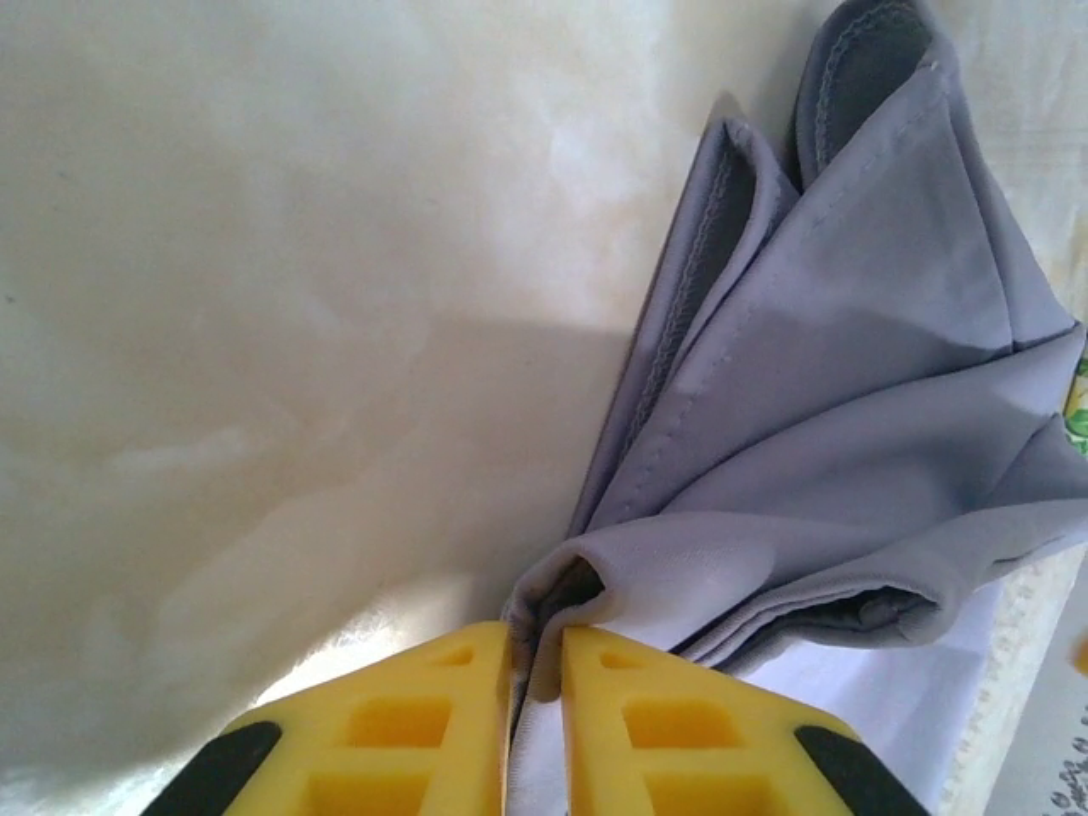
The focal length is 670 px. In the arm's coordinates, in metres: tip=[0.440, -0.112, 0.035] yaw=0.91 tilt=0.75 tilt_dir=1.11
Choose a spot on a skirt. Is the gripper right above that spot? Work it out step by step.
Skirt: at (850, 391)
Where the gripper would land: (526, 648)
Offset right in the picture ~ 0.100 m
Offset up in the picture ~ 0.020 m
Picture right, in the arm's axes = (cos(yaw), sin(yaw)) = (cos(0.91), sin(0.91)) = (0.614, 0.790)
Picture up, in the arm's axes = (-sin(yaw), cos(yaw)) = (-0.790, 0.614)
Move = offset right * picture right + offset up * picture up = 0.100 * (0.614, 0.790) + 0.020 * (-0.790, 0.614) = (0.046, 0.091) m
Target = tip + move = (0.440, -0.112) + (0.046, 0.091) = (0.486, -0.021) m
Distance to move = sqrt(0.046**2 + 0.091**2) = 0.102 m
Lined up (within 0.02 m)? 0.102 >= 0.02, so no
